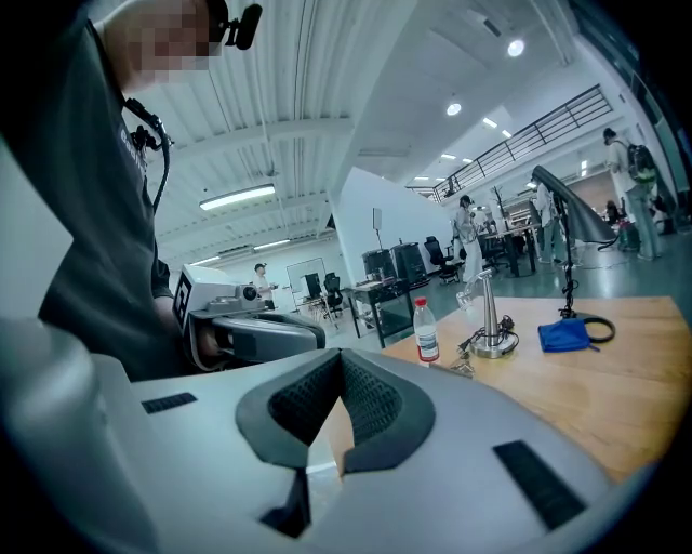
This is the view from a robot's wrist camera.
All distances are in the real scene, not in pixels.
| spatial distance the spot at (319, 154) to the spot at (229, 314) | 9.0 ft |
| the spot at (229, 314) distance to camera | 0.5 ft |
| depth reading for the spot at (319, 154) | 7.0 ft |
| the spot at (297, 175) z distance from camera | 8.4 ft |
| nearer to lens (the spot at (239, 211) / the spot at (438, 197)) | the spot at (239, 211) |
